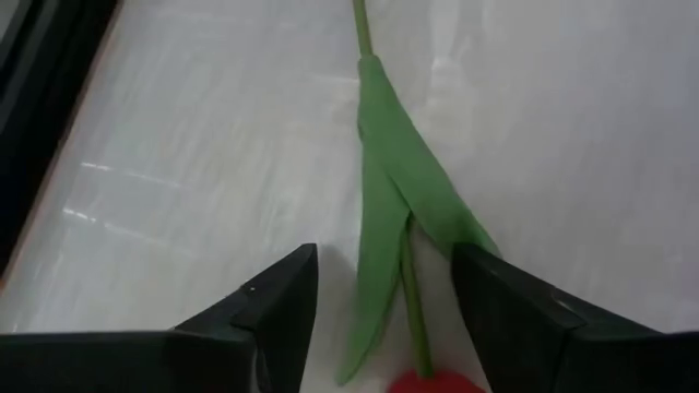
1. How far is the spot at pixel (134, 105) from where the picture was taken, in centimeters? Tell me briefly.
The depth of the spot at pixel (134, 105) is 13.9 cm.
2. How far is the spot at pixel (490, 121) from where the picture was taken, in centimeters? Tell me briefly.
The depth of the spot at pixel (490, 121) is 11.2 cm.
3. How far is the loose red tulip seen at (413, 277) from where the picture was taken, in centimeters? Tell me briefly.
The depth of the loose red tulip seen at (413, 277) is 10.7 cm.
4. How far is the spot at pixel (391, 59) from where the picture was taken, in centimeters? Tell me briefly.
The depth of the spot at pixel (391, 59) is 12.2 cm.
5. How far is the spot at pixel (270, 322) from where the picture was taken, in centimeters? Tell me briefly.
The depth of the spot at pixel (270, 322) is 6.4 cm.
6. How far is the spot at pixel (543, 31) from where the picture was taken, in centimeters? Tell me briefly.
The depth of the spot at pixel (543, 31) is 11.3 cm.
